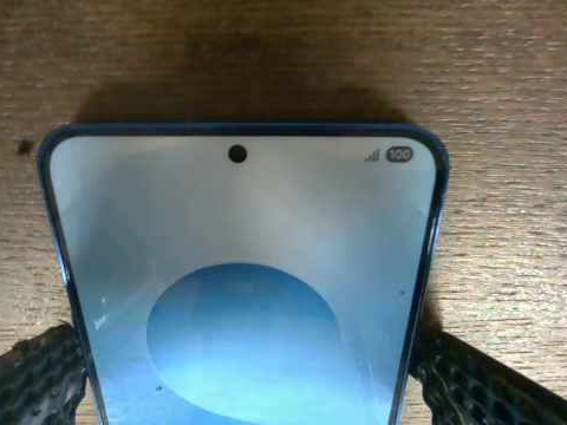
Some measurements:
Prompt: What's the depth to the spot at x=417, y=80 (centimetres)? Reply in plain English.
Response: Relative to the camera, the spot at x=417, y=80 sits at a depth of 7.4 cm.

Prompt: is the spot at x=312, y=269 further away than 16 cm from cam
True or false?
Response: False

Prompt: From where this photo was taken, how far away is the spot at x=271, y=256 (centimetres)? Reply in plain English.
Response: From the lens, the spot at x=271, y=256 is about 7.8 cm away.

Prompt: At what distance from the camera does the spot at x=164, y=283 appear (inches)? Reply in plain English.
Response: The depth of the spot at x=164, y=283 is 3.2 in.

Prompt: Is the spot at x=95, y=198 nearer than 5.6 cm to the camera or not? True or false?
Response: False

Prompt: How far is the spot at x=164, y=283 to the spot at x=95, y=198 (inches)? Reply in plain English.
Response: The 3D distance between the spot at x=164, y=283 and the spot at x=95, y=198 comes to 0.9 in.

